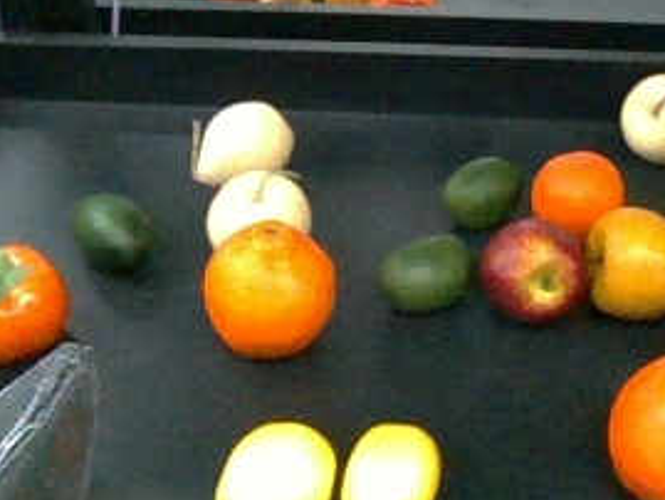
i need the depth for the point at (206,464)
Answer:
around 68.3 cm
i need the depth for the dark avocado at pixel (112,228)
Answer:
around 82.7 cm
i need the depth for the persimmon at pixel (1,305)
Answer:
around 72.8 cm
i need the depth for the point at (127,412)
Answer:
around 72.4 cm
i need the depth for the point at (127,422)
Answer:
around 71.8 cm
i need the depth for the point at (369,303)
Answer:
around 80.5 cm
